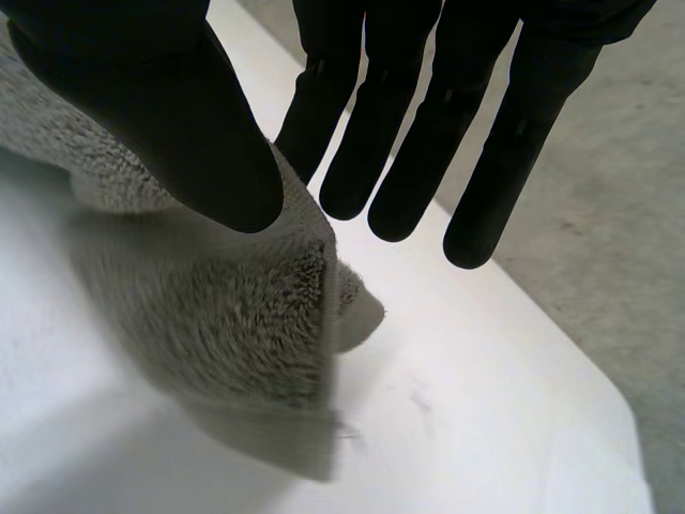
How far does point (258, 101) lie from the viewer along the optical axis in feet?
1.676

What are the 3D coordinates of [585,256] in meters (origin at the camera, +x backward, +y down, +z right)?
(-0.576, 0.004, 0.340)

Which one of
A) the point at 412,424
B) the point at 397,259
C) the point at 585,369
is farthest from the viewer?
the point at 585,369

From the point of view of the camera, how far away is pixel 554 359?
1.693 feet

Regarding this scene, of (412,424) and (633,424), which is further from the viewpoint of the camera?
(633,424)

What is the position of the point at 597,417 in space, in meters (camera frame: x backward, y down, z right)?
(-0.486, 0.191, 0.302)

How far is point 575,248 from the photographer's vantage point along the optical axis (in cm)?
58.1

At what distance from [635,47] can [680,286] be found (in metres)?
0.300

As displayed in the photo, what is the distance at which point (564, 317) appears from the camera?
608 mm

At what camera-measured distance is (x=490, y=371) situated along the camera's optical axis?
39.7cm

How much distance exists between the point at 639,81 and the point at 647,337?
0.330m

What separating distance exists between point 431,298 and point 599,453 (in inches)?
9.60

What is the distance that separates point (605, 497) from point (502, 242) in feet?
1.117

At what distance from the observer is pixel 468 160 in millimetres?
626

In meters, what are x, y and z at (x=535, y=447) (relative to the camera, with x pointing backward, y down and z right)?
(-0.367, 0.170, 0.173)

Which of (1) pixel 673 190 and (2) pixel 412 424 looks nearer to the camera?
(2) pixel 412 424

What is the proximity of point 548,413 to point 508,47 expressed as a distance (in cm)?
46.2

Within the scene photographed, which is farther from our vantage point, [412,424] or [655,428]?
[655,428]

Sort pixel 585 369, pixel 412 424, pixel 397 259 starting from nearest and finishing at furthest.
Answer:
pixel 412 424 < pixel 397 259 < pixel 585 369

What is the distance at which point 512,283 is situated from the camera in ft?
2.011

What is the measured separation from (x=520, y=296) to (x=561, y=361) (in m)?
0.105

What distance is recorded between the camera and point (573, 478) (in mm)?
375

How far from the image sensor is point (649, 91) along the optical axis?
0.502 m
